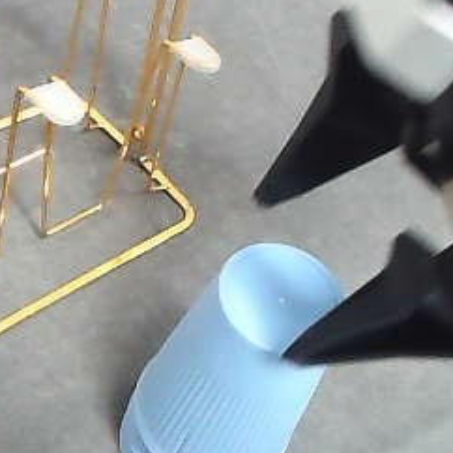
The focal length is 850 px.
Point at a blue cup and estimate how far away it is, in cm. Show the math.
Pixel: (218, 405)
Edges: (164, 344), (303, 414)
Apparent span = √((303 − 164)² + (414 − 344)²) = 156 px
Real span ≈ 7.2 cm
Distance = focal length × real span ÷ apparent span = 850 × 7.2 ÷ 156 = 39.2 cm
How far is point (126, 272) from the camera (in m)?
0.53
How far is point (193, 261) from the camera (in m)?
0.55
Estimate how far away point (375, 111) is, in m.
0.31
